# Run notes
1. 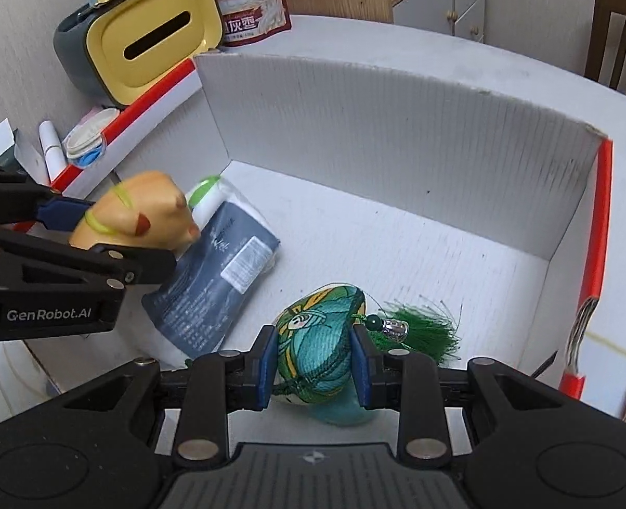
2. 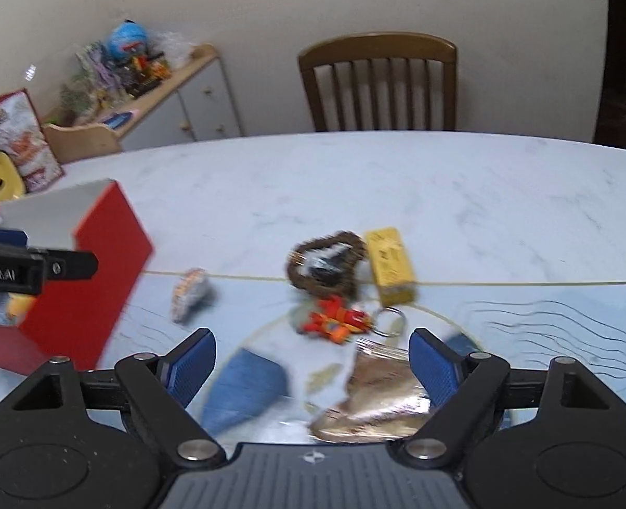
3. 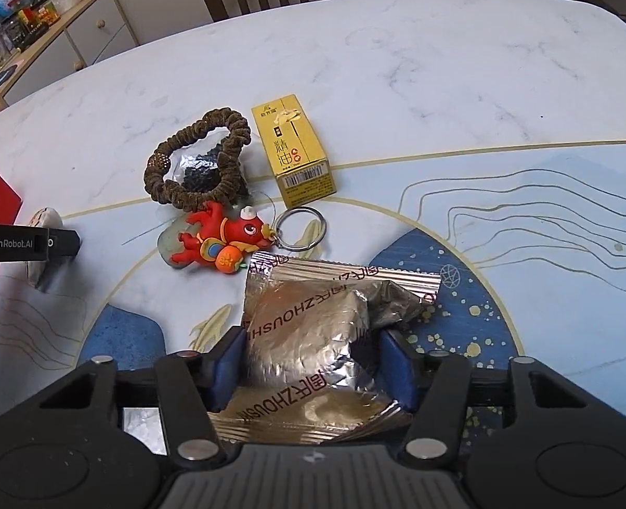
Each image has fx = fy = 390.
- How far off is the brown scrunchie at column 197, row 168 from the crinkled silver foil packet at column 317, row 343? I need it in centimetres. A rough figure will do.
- about 15 cm
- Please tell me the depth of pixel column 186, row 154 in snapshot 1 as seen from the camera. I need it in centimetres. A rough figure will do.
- about 28 cm
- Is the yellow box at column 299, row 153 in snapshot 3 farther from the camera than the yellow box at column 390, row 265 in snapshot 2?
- no
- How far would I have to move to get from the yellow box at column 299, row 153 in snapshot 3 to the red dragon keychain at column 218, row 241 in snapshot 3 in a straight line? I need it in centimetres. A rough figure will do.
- about 6 cm
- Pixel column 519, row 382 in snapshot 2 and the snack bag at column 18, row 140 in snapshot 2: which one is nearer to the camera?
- pixel column 519, row 382 in snapshot 2
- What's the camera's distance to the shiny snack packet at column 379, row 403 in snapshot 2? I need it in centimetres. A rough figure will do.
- about 24 cm
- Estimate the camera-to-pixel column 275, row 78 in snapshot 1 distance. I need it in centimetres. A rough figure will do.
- about 23 cm
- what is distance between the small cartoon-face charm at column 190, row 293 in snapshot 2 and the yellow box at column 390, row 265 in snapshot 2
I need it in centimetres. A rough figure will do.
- about 18 cm
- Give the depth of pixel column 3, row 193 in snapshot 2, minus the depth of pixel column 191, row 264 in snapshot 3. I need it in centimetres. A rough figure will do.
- 37 cm
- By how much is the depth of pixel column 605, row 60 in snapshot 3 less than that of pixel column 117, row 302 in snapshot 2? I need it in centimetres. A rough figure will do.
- 12 cm
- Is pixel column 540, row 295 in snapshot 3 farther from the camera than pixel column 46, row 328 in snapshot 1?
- yes
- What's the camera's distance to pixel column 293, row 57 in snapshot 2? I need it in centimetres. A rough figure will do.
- about 111 cm
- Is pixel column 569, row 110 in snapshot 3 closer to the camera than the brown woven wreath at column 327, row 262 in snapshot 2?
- yes
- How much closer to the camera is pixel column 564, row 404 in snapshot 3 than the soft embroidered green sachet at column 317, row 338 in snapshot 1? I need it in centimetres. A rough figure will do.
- 6 cm
